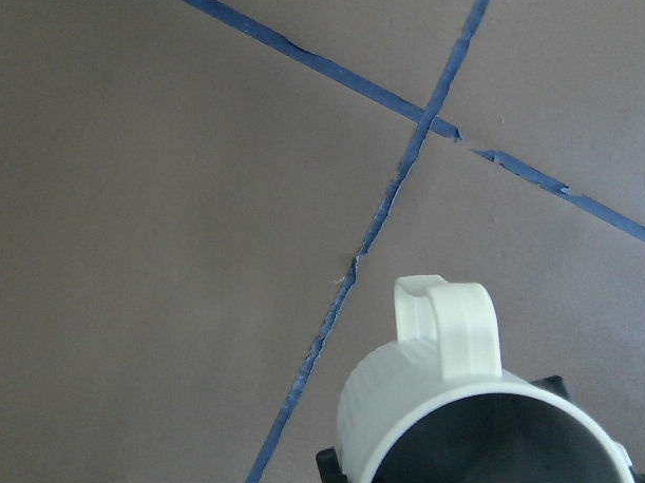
Q: From the camera, how far is the spot at pixel column 156, row 249? (Unit: cm) Use a full sentence.
A: Seen from the camera, the spot at pixel column 156, row 249 lies at a depth of 32.7 cm.
Q: Distance between the spot at pixel column 628, row 142 and the spot at pixel column 351, row 36 please
(Unit: cm) Use a full sentence.
A: The spot at pixel column 628, row 142 and the spot at pixel column 351, row 36 are 22.5 cm apart.
Q: Is the spot at pixel column 351, row 36 more than 80 cm from where the picture was taken? Return a boolean.
A: false
Q: What's the distance from my viewpoint to the spot at pixel column 19, row 244? (Unit: cm) Use a full sentence.
A: From where the picture was taken, the spot at pixel column 19, row 244 is about 31.3 cm away.
Q: depth of the spot at pixel column 408, row 74
(Unit: cm) Use a full sentence.
A: The distance from the camera to the spot at pixel column 408, row 74 is 33.2 cm.
Q: distance camera the spot at pixel column 628, row 142
(Unit: cm) Use a full sentence.
A: The range from the camera to the spot at pixel column 628, row 142 is 36.9 cm.
